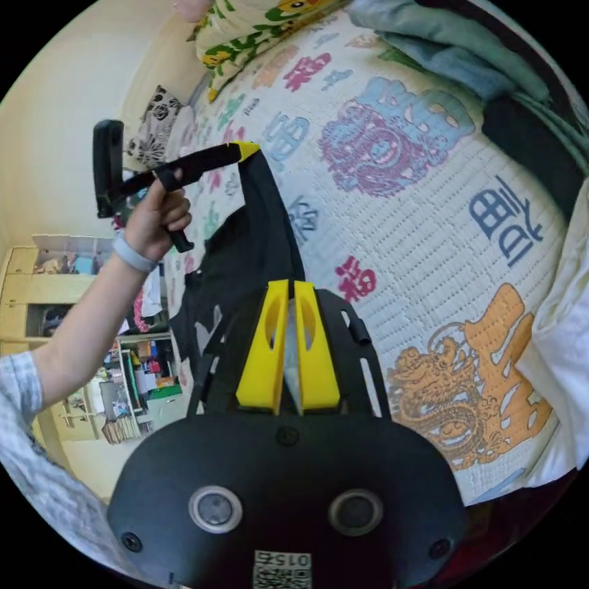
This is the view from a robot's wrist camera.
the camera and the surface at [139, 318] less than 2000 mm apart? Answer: yes
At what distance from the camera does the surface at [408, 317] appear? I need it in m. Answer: 0.158 m
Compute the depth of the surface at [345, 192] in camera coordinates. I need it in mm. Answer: 193 mm
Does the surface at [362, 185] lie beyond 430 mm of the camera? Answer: no
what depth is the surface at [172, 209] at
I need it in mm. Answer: 211 mm
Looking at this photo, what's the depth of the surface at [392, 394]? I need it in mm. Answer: 168 mm
